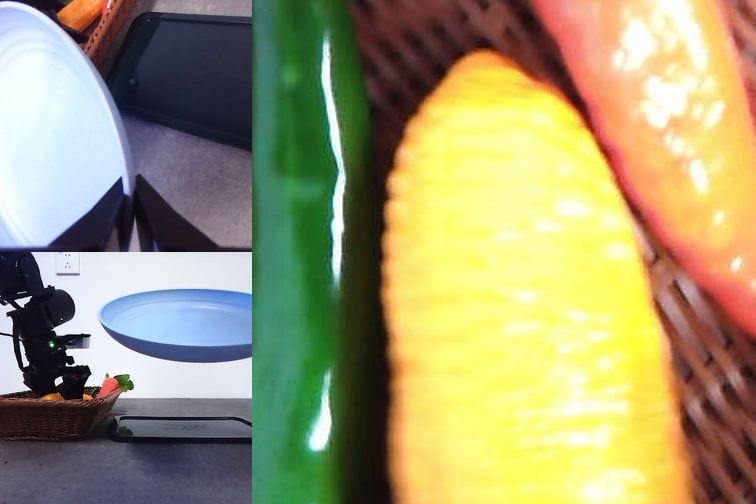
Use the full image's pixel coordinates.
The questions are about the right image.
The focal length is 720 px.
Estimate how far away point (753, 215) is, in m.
0.125
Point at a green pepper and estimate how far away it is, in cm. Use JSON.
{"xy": [279, 312], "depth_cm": 11.9}
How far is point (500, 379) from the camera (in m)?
0.100
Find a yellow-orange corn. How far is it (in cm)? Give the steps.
Position in the image: (534, 439)
Edges: (393, 409), (672, 378)
Size in the image = √((672 − 393)² + (409 − 378)²) = 281 px
Actual size ≈ 4.2 cm
Depth = focal length × actual size / size in the image = 720 × 4.2 / 281 = 10.8 cm
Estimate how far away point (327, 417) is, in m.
0.117
